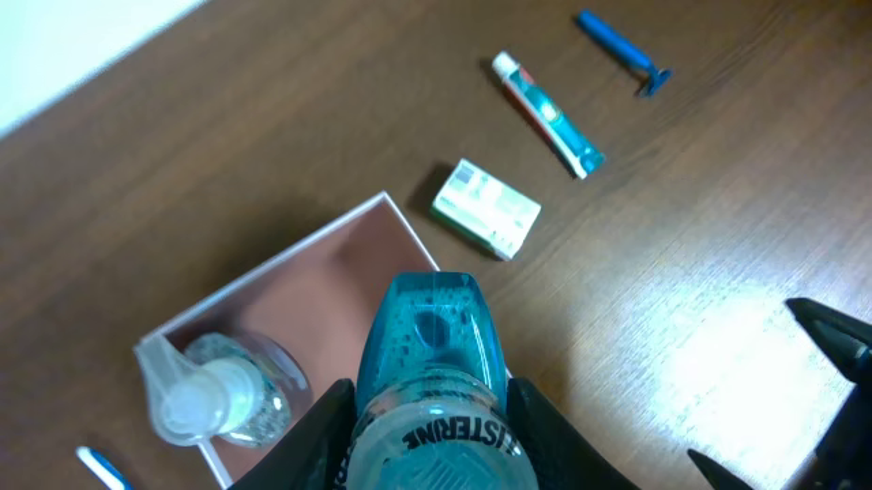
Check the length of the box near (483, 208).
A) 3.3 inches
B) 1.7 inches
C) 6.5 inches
A
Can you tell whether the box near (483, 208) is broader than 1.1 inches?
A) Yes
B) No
A
